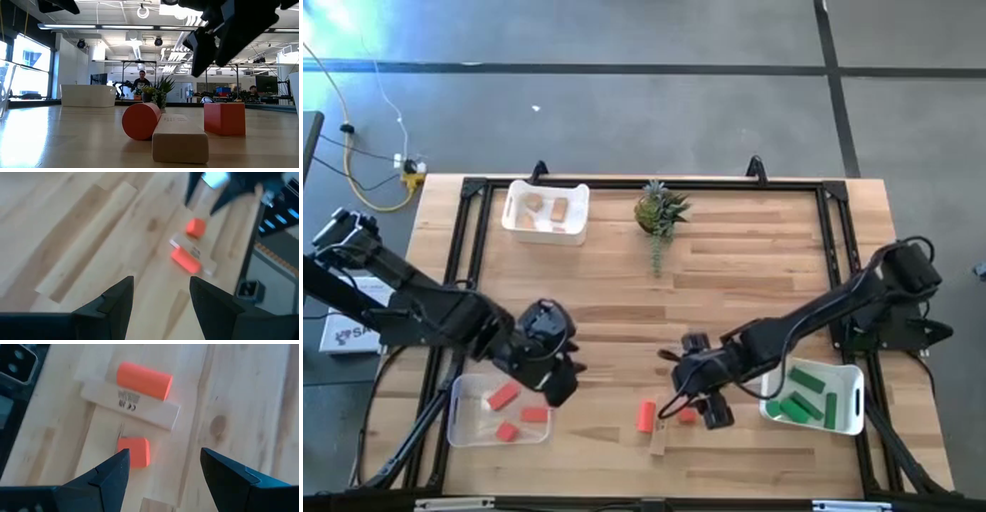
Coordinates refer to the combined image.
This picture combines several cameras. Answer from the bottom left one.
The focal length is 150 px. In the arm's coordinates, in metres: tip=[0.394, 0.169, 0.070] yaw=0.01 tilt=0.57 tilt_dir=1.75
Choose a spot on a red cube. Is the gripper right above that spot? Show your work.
Red cube: at (134, 452)
Spot straight below the gripper: (167, 455)
Gap right in the picture ≈ -0.034 m
Gap up in the picture ≈ 0.002 m
Picture right, in the arm's axes = (cos(yaw), sin(yaw)) = (cos(0.01), sin(0.01)) = (1.000, 0.010)
Picture up, in the arm's axes = (-sin(yaw), cos(yaw)) = (-0.010, 1.000)
Move = gap right × picture right + gap up × picture up = -0.034 × (1.000, 0.010) + 0.002 × (-0.010, 1.000) = (-0.034, 0.002) m
Goal = tip + move = (0.394, 0.169) + (-0.034, 0.002) = (0.360, 0.171) m
Distance to move = √((-0.034)² + 0.002²) = 0.034 m
Lined up (within 0.02 m)? 0.034 ≥ 0.02, so no
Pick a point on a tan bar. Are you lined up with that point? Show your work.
Tan bar: at (129, 403)
Spot straight below the gripper: (167, 455)
Gap right in the picture ≈ -0.044 m
Gap up in the picture ≈ 0.061 m
Picture right, in the arm's axes = (cos(yaw), sin(yaw)) = (cos(0.01), sin(0.01)) = (1.000, 0.010)
Picture up, in the arm's axes = (-sin(yaw), cos(yaw)) = (-0.010, 1.000)
Move = gap right × picture right + gap up × picture up = -0.044 × (1.000, 0.010) + 0.061 × (-0.010, 1.000) = (-0.045, 0.061) m
Goal = tip + move = (0.394, 0.169) + (-0.045, 0.061) = (0.349, 0.230) m
Distance to move = √((-0.045)² + 0.061²) = 0.076 m
Lined up (within 0.02 m)? 0.076 ≥ 0.02, so no
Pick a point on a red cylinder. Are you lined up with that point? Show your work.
Red cylinder: at (144, 380)
Spot straight below the gripper: (167, 455)
Gap right in the picture ≈ -0.025 m
Gap up in the picture ≈ 0.085 m
Picture right, in the arm's axes = (cos(yaw), sin(yaw)) = (cos(0.01), sin(0.01)) = (1.000, 0.010)
Picture up, in the arm's axes = (-sin(yaw), cos(yaw)) = (-0.010, 1.000)
Move = gap right × picture right + gap up × picture up = -0.025 × (1.000, 0.010) + 0.085 × (-0.010, 1.000) = (-0.026, 0.085) m
Goal = tip + move = (0.394, 0.169) + (-0.026, 0.085) = (0.368, 0.254) m
Distance to move = √((-0.026)² + 0.085²) = 0.089 m
Lined up (within 0.02 m)? 0.089 ≥ 0.02, so no
